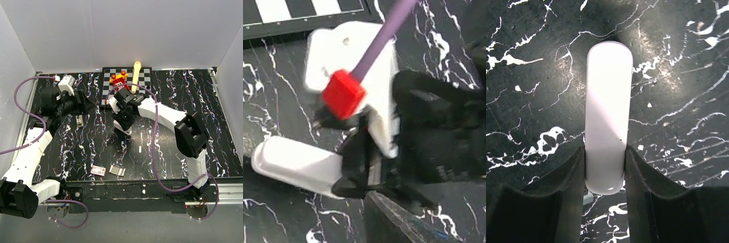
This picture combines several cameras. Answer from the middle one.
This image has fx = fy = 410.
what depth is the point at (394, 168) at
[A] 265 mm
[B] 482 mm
A
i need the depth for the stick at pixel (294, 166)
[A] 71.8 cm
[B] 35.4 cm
B
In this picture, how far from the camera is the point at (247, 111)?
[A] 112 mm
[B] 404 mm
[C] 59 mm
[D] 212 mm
B
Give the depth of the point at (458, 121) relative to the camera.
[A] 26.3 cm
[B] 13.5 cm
A
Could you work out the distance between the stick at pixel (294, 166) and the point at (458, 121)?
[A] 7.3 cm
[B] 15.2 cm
B
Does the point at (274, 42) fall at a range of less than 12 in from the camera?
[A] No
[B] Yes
A
